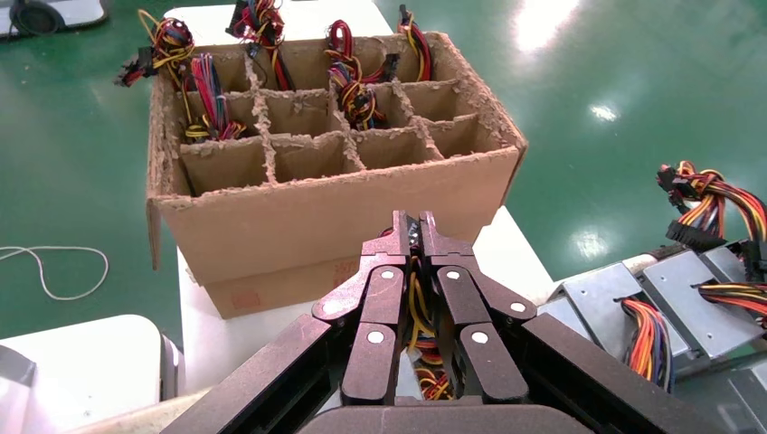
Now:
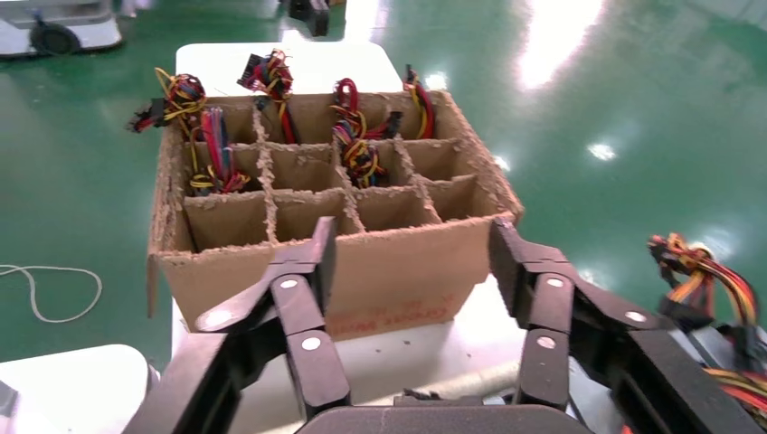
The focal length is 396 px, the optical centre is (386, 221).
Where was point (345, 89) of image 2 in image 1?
[339, 32]
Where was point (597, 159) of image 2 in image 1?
[600, 114]
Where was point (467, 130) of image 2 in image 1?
[466, 69]
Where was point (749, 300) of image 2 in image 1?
[761, 216]
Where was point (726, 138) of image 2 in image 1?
[732, 88]
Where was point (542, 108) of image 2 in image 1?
[541, 65]
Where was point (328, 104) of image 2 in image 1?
[322, 49]
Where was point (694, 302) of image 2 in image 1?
[704, 224]
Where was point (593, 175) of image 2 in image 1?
[596, 130]
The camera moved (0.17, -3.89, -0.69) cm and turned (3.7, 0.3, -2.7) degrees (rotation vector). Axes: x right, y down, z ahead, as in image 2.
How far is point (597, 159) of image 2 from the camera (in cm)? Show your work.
In image 1: (600, 114)
Lens distortion: small
Corrected for the turn = (600, 114) rotated by (-3.7, -0.3, 2.7) degrees = (598, 151)
Parallax in y = 151 - 159 = -8 px, too small to triangulate
Depth by eye ≈ 223.9 cm
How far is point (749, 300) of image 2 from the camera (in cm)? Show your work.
In image 1: (761, 216)
Lens distortion: small
Corrected for the turn = (761, 216) rotated by (-3.7, -0.3, 2.7) degrees = (757, 259)
Parallax in y = 259 - 300 = -41 px
Pixels from centre = 259 - 221 = 38 px
Depth = (focal length × move down - pixels from centre × move ahead) / parallax = (396 × (-3.89) - 38 × (-0.69)) / (-41) = (-1540.44 - (-26.22)) / (-41) = -1514.22 / (-41) = 36.9 cm
